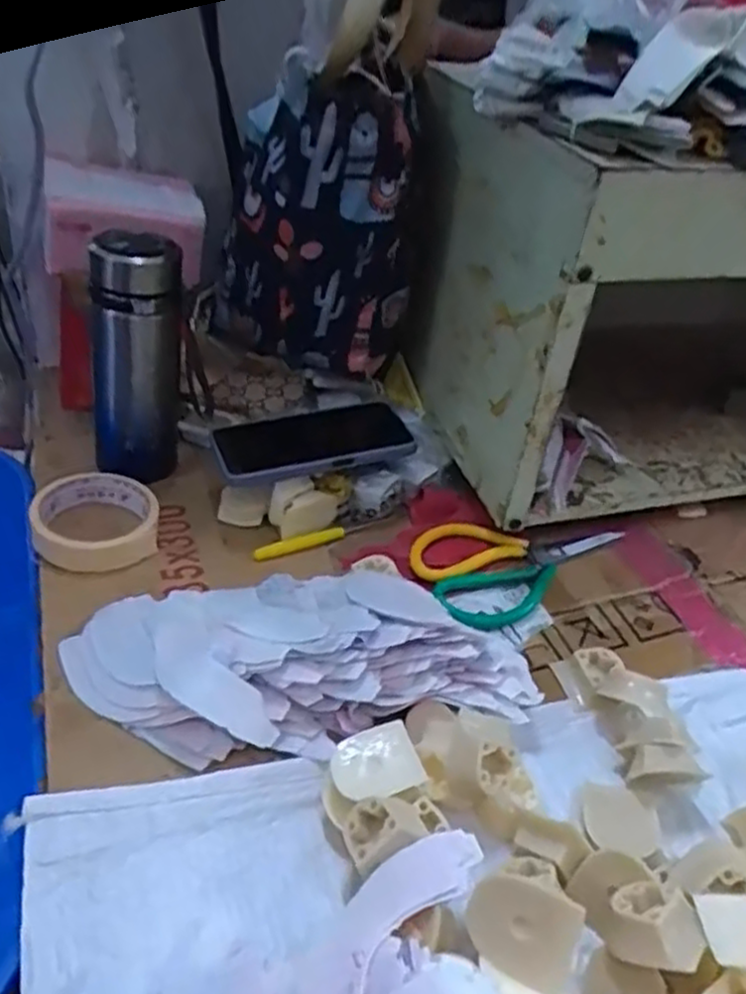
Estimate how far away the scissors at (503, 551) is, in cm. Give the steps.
Edge pixels: (425, 530), (614, 541)
Actual size across the view ≈ 15.8 cm
Apparent size = √((614 − 425)² + (541 − 530)²) = 189 px
Focal length ≈ 750 px
Distance from the camera = focal length × actual size / apparent size = 750 × 15.8 / 189 = 62.7 cm
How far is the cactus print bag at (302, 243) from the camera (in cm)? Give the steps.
Edge pixels: (351, 72), (308, 367)
Actual size across the view ≈ 24.6 cm
Apparent size = √((351 − 308)² + (367 − 72)²) = 298 px
Distance from the camera = focal length × actual size / apparent size = 750 × 24.6 / 298 = 61.9 cm
